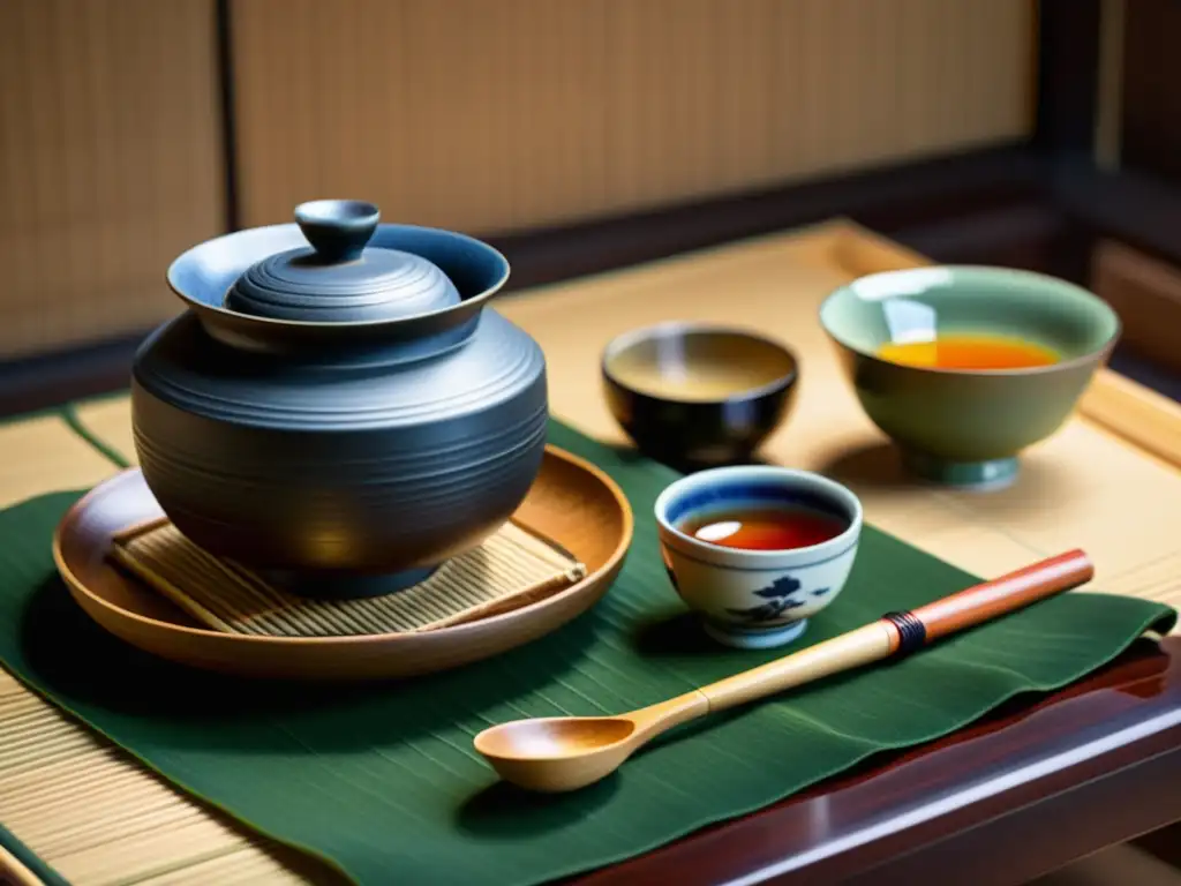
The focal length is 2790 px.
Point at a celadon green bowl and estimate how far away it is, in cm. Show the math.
Pixel: (969, 398)
Edges: (841, 358), (1100, 365)
Apparent span = sqrt((1100 - 841)**2 + (365 - 358)**2) = 259 px
Actual span ~ 10.7 cm
Distance = focal length * actual span / apparent span = 2790 * 10.7 / 259 = 115.3 cm
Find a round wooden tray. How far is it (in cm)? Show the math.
Pixel: (195, 645)
Edges: (82, 602), (621, 564)
Apparent span = sqrt((621 - 82)**2 + (602 - 564)**2) = 540 px
Actual span ~ 19.1 cm
Distance = focal length * actual span / apparent span = 2790 * 19.1 / 540 = 98.7 cm
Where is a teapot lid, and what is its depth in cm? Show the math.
Pixel: (341, 273)
Edges: (245, 273), (450, 280)
Apparent span = sqrt((450 - 245)**2 + (280 - 273)**2) = 205 px
Actual span ~ 7.0 cm
Distance = focal length * actual span / apparent span = 2790 * 7.0 / 205 = 95.3 cm
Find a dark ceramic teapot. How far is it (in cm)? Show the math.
Pixel: (338, 398)
Edges: (133, 402), (543, 398)
Apparent span = sqrt((543 - 133)**2 + (402 - 398)**2) = 410 px
Actual span ~ 14.0 cm
Distance = focal length * actual span / apparent span = 2790 * 14.0 / 410 = 95.3 cm
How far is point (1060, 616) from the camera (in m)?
1.014
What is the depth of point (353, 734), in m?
0.941
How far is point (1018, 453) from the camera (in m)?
1.168
